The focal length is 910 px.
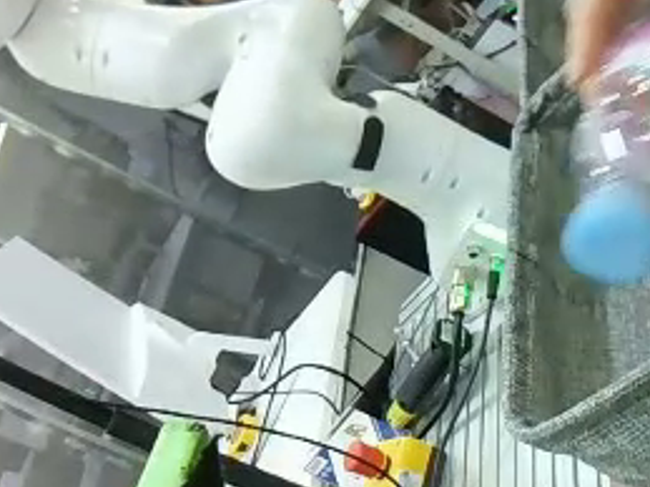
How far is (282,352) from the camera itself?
1385mm

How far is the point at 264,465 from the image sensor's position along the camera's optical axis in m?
1.207

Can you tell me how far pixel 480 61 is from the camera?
2.585 metres

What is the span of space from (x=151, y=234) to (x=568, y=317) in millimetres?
3939

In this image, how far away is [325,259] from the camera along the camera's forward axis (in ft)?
15.710

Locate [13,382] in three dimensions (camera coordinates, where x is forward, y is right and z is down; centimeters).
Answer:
(73.9, -26.4, 11.8)

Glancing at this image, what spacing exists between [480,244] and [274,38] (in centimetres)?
31.6

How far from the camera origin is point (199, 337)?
1429 mm

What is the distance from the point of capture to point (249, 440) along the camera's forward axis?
125.6 centimetres

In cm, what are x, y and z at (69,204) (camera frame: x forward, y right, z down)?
(414.4, -119.3, -17.0)

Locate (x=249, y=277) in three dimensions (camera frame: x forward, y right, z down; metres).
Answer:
(4.496, -0.373, 0.168)

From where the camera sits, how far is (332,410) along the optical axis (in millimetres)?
1198

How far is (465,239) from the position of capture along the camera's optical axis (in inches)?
39.74

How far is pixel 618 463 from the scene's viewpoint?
1.257 ft

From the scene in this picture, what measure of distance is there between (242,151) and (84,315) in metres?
0.451
